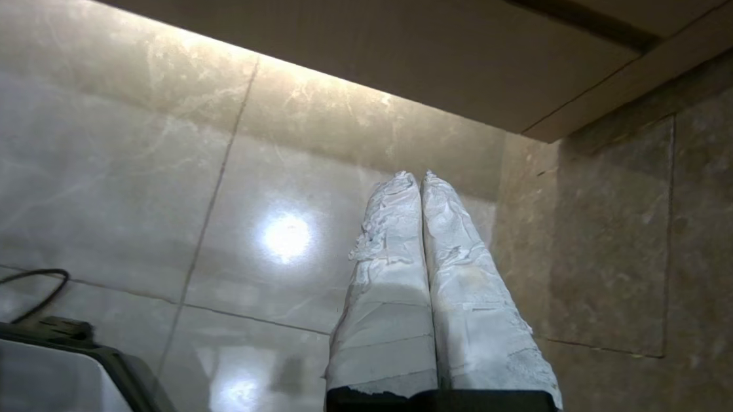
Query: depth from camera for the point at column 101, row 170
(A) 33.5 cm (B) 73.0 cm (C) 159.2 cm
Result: (B) 73.0 cm
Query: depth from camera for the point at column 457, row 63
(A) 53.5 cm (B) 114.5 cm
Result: (A) 53.5 cm
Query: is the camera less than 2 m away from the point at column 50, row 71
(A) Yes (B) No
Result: (A) Yes
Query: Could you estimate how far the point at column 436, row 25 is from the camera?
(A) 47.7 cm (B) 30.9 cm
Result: (A) 47.7 cm
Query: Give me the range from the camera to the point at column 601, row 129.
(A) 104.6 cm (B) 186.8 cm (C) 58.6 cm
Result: (C) 58.6 cm
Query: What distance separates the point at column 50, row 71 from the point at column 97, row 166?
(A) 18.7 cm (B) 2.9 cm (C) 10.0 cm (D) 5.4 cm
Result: (A) 18.7 cm
